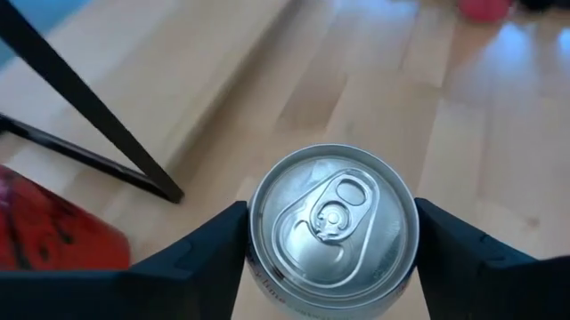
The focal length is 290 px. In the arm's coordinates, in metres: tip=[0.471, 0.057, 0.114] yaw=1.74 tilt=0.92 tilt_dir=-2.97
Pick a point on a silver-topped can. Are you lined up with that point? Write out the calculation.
Silver-topped can: pixel (332, 220)
Where the gripper would land if it went straight down: (314, 213)
Error right in the picture ≈ 0.003 m
Error up in the picture ≈ -0.011 m
Picture right, in the arm's axes = (cos(yaw), sin(yaw)) = (cos(1.74), sin(1.74)) = (-0.168, 0.986)
Picture up, in the arm's axes = (-sin(yaw), cos(yaw)) = (-0.986, -0.168)
Move = error right × picture right + error up × picture up = 0.003 × (-0.168, 0.986) + (-0.011) × (-0.986, -0.168) = (0.010, 0.005) m
Goal = tip + move = (0.471, 0.057) + (0.010, 0.005) = (0.481, 0.062) m
Length of the move = √(0.010² + 0.005²) = 0.011 m
Lined up (within 0.02 m)? 0.011 < 0.02, so yes
